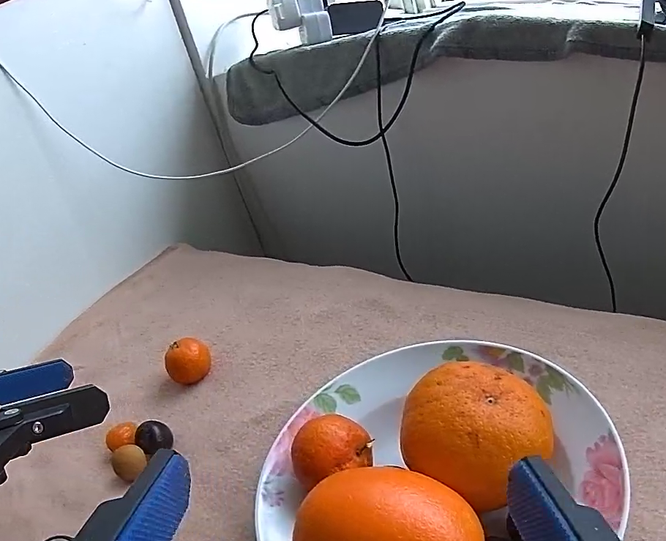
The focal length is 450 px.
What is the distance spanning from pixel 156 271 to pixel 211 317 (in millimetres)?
159

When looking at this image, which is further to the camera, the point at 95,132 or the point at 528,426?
the point at 95,132

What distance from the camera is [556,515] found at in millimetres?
75

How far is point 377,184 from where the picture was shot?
50.0 centimetres

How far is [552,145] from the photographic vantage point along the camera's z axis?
362 millimetres

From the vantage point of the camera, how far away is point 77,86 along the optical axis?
1.424ft

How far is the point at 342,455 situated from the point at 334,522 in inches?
2.04

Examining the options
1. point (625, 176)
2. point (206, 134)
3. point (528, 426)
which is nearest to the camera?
point (528, 426)

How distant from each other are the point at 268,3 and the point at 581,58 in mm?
369

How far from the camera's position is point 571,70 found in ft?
1.05

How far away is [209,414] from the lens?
0.30 m

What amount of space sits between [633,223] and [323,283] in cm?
29.5

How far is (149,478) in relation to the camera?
9.1cm

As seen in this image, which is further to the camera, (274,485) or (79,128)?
(79,128)

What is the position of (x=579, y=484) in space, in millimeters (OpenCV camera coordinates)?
(115, 96, 169)

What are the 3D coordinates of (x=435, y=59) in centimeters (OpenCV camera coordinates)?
(9.1, -19.8, 37.8)

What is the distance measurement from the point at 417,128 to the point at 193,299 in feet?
0.93

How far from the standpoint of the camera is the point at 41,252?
1.410ft

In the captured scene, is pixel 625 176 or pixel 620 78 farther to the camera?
pixel 625 176

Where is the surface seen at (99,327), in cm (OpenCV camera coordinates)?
(-26.2, 5.6, 45.5)

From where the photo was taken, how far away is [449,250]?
491 millimetres

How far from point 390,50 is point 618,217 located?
0.27 meters

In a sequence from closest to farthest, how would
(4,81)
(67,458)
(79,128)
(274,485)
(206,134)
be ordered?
(274,485)
(67,458)
(4,81)
(79,128)
(206,134)
